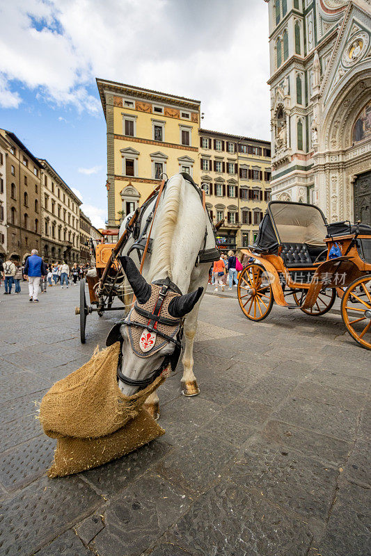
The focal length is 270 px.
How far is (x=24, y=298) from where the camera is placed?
9.64m

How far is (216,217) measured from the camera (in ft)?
105

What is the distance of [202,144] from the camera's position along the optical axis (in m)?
31.7

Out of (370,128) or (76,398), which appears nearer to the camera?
(76,398)

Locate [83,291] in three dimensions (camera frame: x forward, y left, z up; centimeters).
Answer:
(377, 144, -19)

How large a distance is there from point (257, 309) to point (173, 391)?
4519 millimetres

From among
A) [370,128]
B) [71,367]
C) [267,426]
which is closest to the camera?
[267,426]

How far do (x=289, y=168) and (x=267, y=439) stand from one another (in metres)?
18.3

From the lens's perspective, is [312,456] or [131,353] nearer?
[131,353]

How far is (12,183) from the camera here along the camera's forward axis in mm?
29344

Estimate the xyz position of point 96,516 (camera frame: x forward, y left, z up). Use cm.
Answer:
(108, 36, -97)

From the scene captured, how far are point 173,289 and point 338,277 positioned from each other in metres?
3.53

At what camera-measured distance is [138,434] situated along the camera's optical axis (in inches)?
56.9

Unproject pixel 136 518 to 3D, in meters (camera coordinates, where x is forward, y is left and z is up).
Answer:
(1.08, 0.20, -0.97)

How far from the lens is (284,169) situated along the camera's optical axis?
1747 cm

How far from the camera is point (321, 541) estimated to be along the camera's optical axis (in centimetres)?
99

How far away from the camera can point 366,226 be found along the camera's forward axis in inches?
141

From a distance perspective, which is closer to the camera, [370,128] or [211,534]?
[211,534]

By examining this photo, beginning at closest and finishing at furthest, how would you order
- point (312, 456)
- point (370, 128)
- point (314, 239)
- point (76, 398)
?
point (76, 398)
point (312, 456)
point (314, 239)
point (370, 128)

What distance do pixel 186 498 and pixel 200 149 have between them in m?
34.7

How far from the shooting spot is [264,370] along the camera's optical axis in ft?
8.66

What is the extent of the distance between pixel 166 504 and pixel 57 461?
22.0 inches

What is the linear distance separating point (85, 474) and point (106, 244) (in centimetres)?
311
